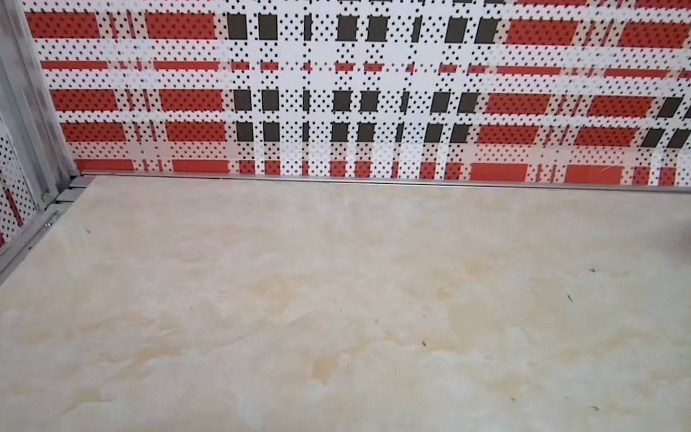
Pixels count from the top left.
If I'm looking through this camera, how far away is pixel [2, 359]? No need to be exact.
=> ~23 centimeters
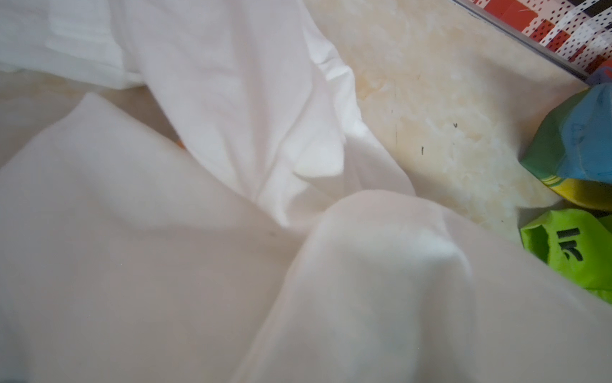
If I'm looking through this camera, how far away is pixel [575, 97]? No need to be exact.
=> ~20 centimeters
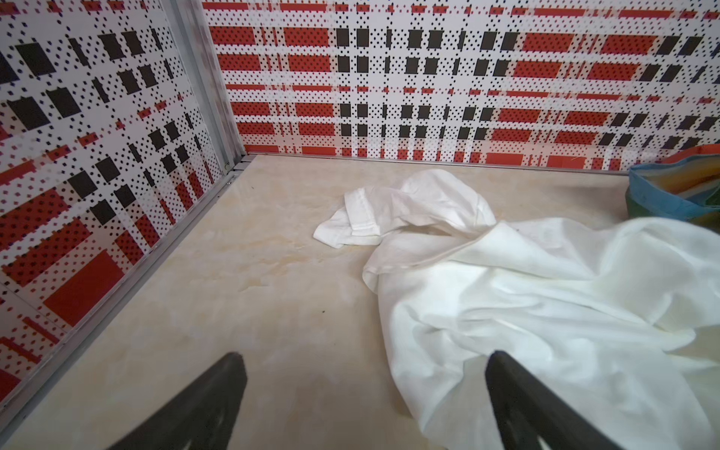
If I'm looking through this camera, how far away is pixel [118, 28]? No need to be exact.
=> ~29 centimeters
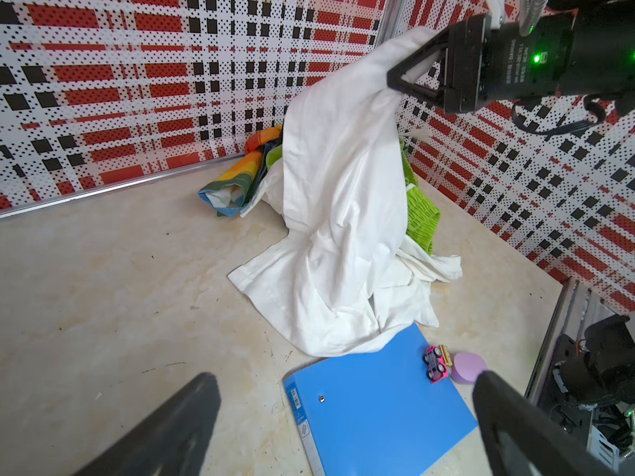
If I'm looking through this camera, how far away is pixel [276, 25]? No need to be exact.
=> ~57 centimeters
